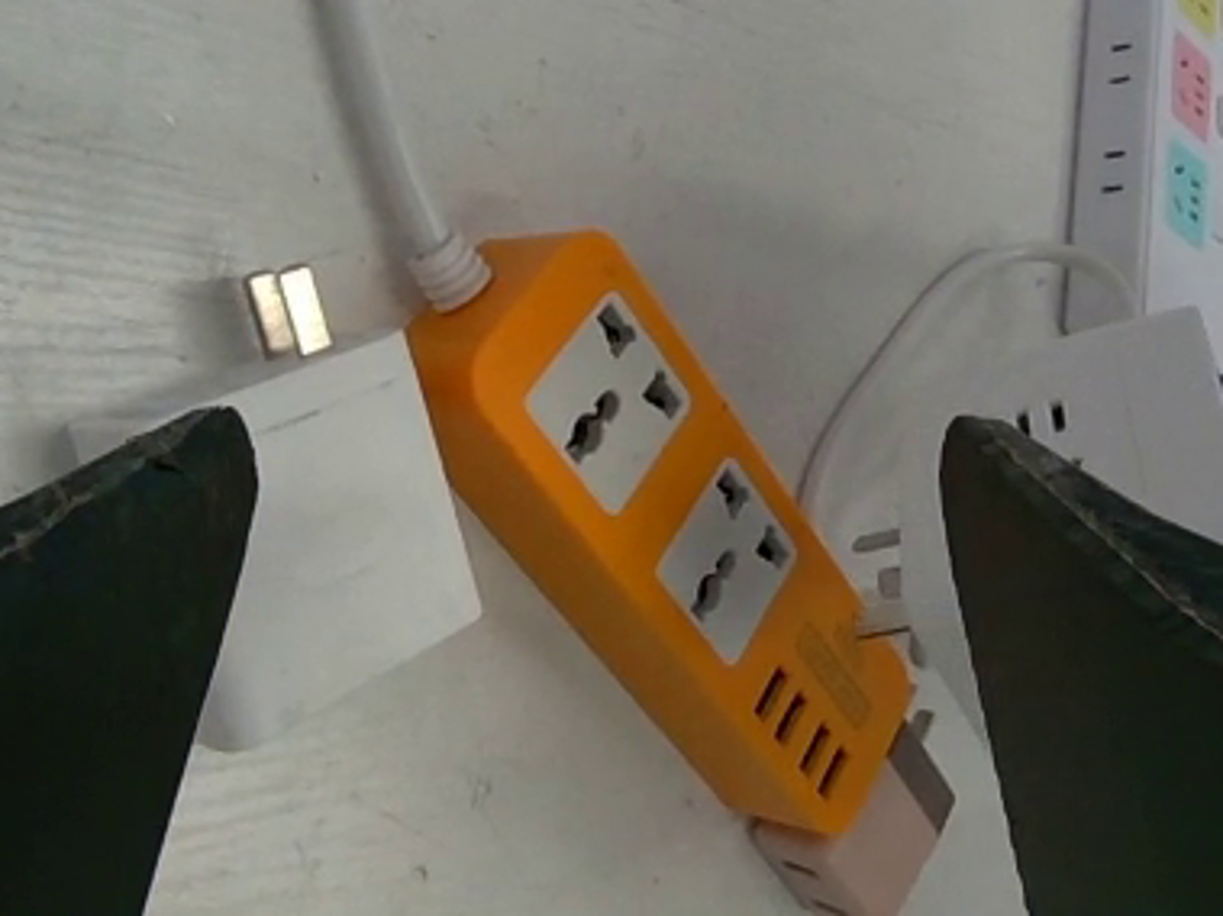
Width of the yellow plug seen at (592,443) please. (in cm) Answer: 5.5 centimeters
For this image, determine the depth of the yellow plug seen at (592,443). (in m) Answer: 0.256 meters
